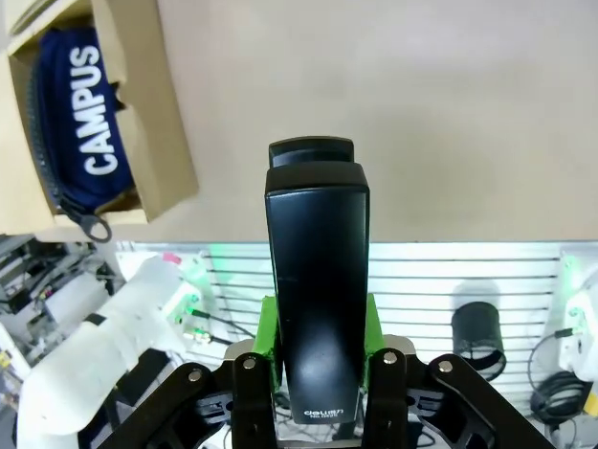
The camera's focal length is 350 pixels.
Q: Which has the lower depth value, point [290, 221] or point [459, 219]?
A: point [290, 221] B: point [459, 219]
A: A
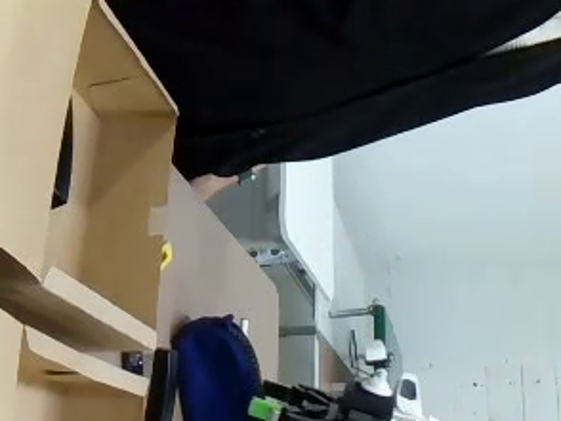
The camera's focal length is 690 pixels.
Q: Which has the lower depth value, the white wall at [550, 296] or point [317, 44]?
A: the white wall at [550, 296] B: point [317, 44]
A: B
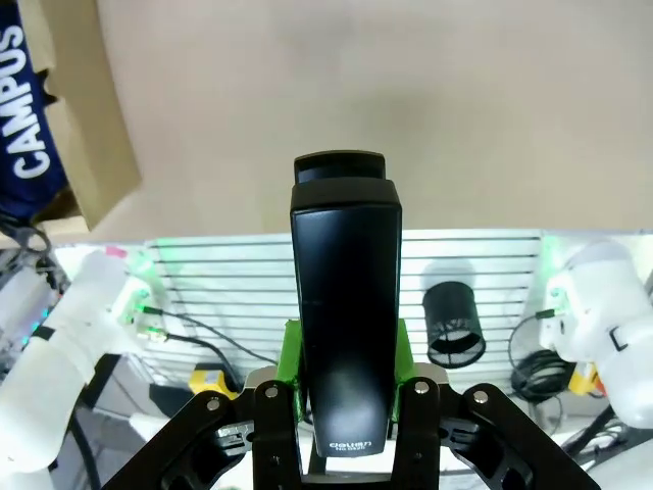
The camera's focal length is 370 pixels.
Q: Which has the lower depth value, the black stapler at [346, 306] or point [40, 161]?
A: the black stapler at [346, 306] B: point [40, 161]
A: A
